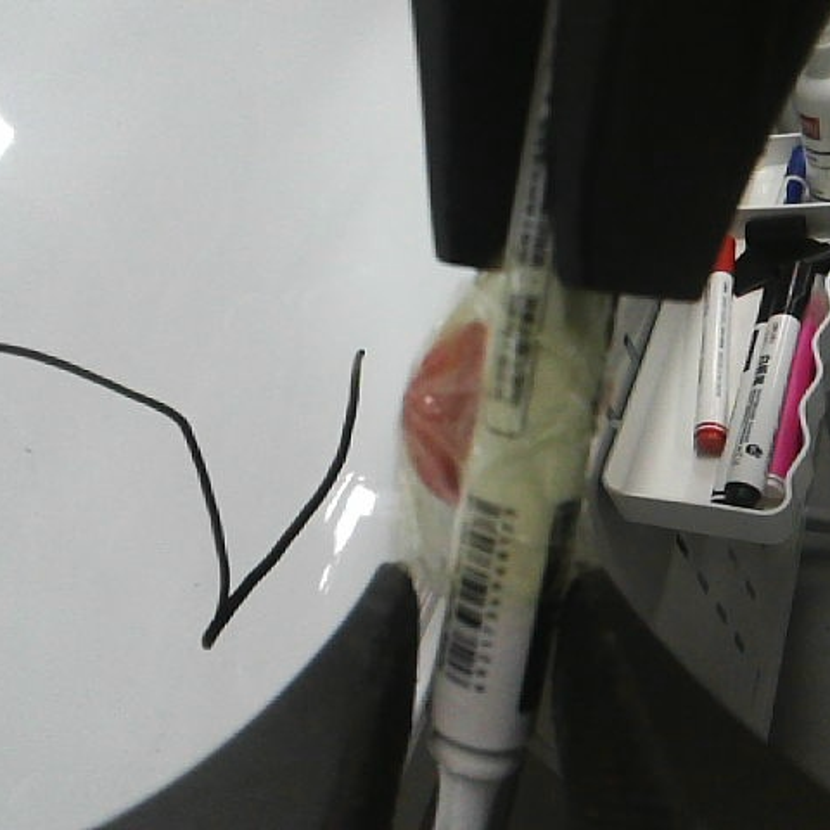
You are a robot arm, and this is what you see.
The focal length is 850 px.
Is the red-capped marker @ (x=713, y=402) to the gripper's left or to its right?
From what I can see, right.

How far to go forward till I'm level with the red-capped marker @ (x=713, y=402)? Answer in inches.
Roughly 11.5 inches ahead of the tips.

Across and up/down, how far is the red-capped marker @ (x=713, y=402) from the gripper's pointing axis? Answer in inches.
Go 4.5 inches right and 3.4 inches down.

